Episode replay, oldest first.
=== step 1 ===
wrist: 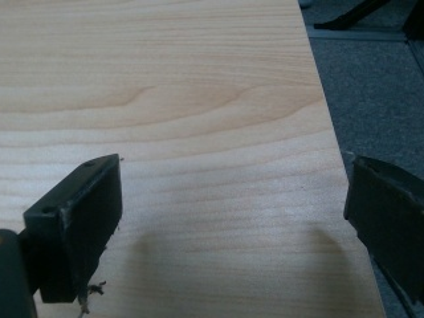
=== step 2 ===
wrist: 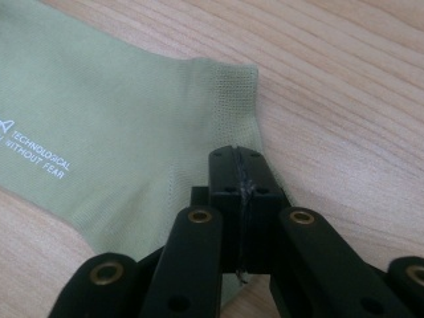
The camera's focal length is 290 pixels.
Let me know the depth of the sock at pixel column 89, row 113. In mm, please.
approximately 122 millimeters
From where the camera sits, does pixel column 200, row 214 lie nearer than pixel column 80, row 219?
yes
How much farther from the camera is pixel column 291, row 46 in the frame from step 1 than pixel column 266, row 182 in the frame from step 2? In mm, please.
93 millimeters
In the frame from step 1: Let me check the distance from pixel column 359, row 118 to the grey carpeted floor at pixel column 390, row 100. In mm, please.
approximately 152 millimeters
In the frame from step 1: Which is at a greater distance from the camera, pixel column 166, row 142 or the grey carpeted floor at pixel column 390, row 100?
the grey carpeted floor at pixel column 390, row 100
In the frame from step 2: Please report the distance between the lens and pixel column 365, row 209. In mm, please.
approximately 111 millimeters
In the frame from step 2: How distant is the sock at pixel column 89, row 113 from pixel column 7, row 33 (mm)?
approximately 58 millimeters
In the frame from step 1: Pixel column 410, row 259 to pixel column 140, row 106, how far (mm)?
approximately 125 millimeters
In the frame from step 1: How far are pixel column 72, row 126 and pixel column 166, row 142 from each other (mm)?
approximately 49 millimeters
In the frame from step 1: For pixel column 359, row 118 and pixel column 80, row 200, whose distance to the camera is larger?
pixel column 359, row 118
